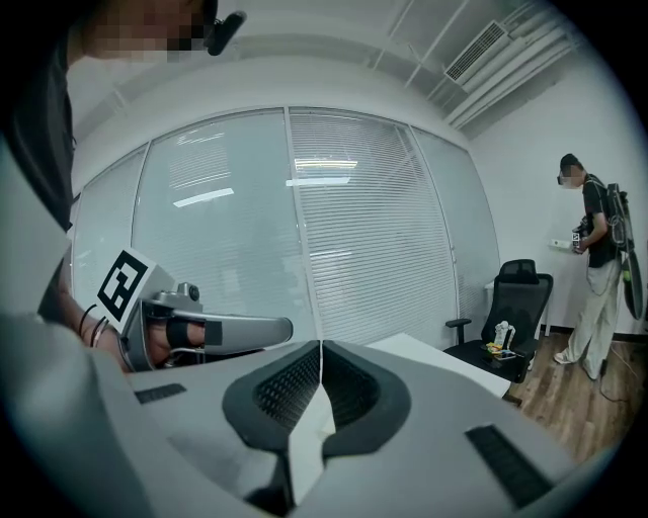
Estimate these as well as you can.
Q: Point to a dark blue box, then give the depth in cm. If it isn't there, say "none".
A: none
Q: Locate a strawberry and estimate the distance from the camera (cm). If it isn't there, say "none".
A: none
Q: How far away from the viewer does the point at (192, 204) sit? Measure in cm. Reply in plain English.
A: The point at (192, 204) sits 64.4cm from the camera.
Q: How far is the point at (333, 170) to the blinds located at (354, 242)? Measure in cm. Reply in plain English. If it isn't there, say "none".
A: The segment joining the point at (333, 170) and the blinds located at (354, 242) has a length of 46.0cm.
